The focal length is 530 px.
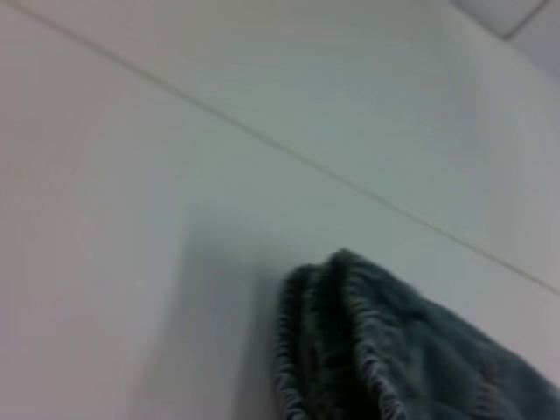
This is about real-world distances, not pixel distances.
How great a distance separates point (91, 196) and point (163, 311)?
0.059 metres

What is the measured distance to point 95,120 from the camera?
255mm

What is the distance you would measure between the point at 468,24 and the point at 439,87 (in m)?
0.287

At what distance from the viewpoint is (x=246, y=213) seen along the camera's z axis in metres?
0.277

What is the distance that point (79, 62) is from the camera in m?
0.271

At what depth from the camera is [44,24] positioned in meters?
0.273

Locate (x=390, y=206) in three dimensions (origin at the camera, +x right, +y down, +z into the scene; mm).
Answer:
(79, -4, 362)

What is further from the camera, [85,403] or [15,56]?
[15,56]

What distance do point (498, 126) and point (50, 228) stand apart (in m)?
0.515

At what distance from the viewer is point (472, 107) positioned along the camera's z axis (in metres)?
0.576

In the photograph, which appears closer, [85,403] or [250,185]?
[85,403]

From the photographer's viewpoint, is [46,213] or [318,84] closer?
[46,213]

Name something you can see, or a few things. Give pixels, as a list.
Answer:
- gathered waistband [351,351]

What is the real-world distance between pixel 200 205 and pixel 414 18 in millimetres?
489

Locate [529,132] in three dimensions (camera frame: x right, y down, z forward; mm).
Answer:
(304, -95, 640)

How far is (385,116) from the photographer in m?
0.440

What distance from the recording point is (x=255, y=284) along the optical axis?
25.3cm

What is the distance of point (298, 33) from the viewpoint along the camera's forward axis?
0.437 metres
